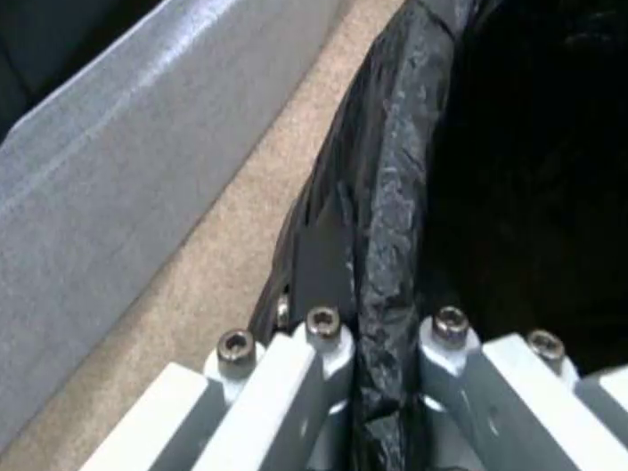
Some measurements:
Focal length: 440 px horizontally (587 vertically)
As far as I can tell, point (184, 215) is 46.5 centimeters from the camera.
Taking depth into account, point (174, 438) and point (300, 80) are 54.4 centimeters apart.
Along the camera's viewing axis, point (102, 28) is 34.9 centimeters out.
